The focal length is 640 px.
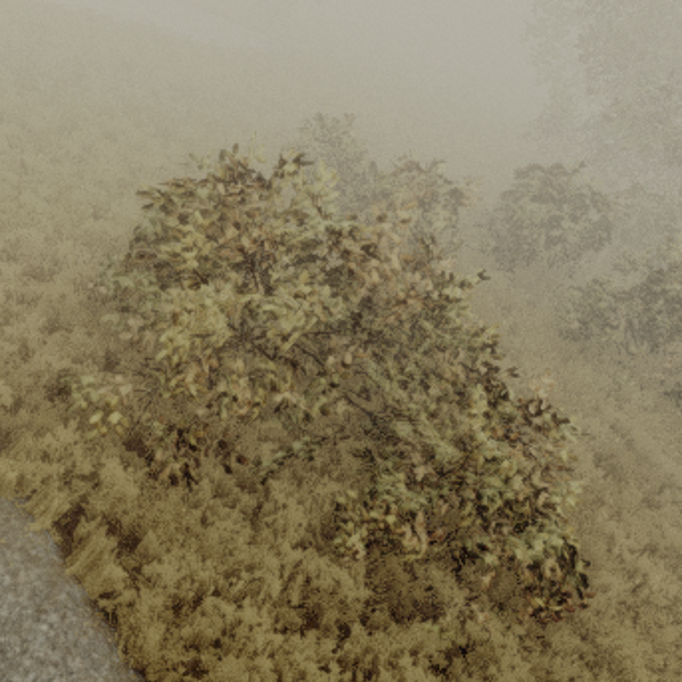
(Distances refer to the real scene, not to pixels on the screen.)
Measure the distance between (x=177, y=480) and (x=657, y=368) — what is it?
38.0 ft

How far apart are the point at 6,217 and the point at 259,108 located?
13.4m

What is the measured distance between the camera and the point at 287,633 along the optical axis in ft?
21.7

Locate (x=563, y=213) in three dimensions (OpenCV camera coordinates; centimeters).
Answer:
(521, -316, 1589)

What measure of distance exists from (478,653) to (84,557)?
381cm

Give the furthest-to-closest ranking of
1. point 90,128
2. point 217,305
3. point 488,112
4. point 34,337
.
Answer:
point 488,112 → point 90,128 → point 34,337 → point 217,305

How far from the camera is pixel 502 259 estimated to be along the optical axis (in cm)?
1676

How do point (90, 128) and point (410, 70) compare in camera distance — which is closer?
point (90, 128)

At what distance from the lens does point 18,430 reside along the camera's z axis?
673cm

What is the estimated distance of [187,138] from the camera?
1574 cm

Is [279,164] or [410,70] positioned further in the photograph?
[410,70]

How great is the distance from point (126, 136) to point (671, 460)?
39.5 ft

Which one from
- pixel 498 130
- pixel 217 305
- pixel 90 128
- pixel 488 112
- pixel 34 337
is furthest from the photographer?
pixel 488 112

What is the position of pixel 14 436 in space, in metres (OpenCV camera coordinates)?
(-3.53, 1.02, 6.71)

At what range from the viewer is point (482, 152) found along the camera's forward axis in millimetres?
26787

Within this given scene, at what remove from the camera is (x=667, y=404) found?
517 inches

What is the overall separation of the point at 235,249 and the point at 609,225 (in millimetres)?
12321

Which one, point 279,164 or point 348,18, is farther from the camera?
point 348,18

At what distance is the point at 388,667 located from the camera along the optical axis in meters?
6.59

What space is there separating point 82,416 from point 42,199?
4.87 metres

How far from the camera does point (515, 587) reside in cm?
802
